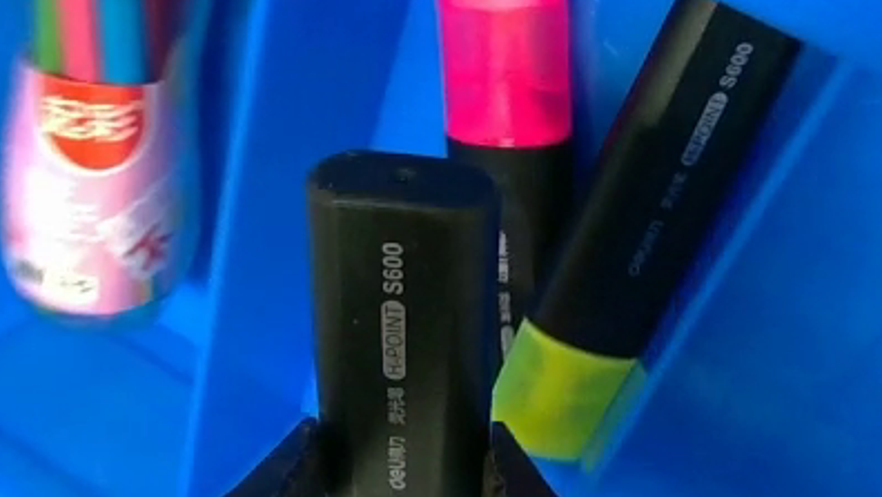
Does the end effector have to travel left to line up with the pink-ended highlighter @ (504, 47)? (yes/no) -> No
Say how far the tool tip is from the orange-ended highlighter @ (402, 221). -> My estimate: 5.2cm.
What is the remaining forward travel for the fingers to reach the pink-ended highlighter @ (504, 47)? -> Looks like 6.9cm.
